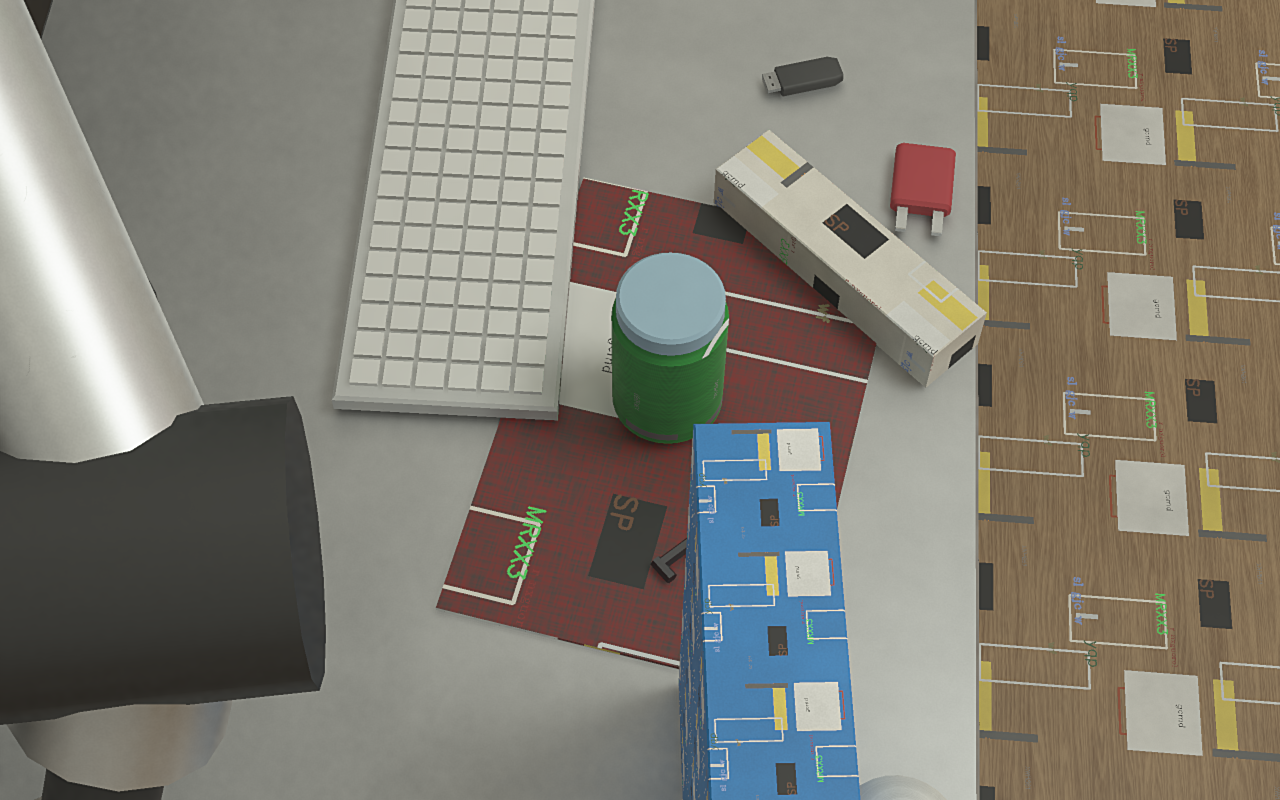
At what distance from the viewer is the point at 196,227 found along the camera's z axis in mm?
1241

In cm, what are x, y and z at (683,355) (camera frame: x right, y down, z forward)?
(2.3, -2.4, 108.3)

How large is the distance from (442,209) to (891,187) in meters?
0.279

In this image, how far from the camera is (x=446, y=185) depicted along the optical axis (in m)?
1.234

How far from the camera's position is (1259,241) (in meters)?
2.237

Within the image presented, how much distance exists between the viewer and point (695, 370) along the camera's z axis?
1093 millimetres

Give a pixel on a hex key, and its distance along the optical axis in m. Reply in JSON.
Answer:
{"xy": [669, 560], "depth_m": 1.118}

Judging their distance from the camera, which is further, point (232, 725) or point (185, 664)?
point (232, 725)

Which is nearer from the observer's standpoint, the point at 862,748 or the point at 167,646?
the point at 167,646

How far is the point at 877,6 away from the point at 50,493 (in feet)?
2.728

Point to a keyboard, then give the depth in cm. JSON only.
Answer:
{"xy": [469, 211], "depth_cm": 122.5}

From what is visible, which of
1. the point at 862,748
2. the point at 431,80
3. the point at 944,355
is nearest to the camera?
the point at 862,748

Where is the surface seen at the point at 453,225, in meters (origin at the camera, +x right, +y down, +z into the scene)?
(-0.113, -0.105, 1.220)

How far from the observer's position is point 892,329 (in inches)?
46.18

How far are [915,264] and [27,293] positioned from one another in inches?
25.62

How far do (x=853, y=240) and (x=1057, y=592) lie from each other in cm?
91.9

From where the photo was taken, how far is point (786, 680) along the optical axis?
2.586 ft

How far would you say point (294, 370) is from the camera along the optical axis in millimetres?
1189

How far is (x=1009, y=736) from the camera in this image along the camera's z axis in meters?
1.941
